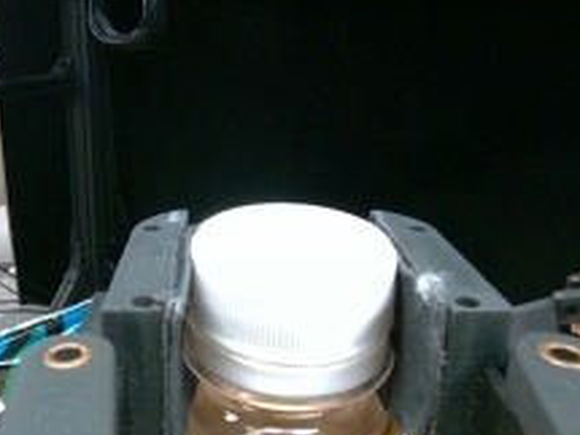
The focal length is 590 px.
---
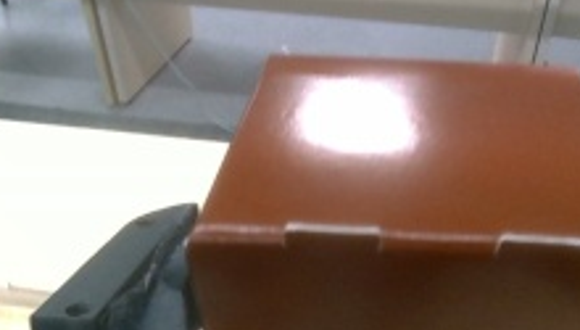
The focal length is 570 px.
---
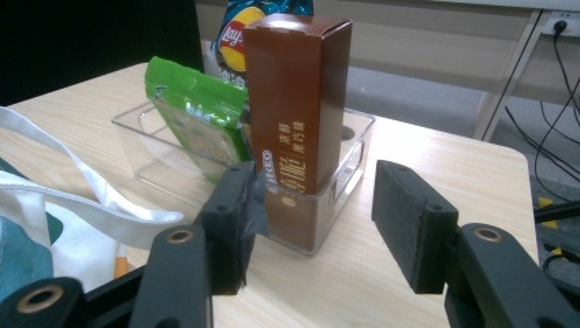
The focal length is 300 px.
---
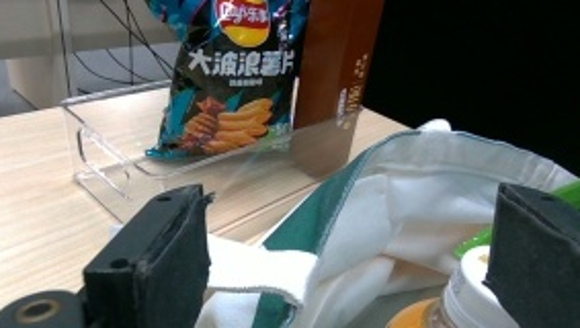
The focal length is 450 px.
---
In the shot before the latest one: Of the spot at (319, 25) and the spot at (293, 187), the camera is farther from the spot at (293, 187).
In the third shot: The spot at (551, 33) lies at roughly 113.6 centimetres from the camera.
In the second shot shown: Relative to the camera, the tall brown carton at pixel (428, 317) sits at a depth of 5.3 centimetres.
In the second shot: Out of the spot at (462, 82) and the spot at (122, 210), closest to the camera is the spot at (462, 82).
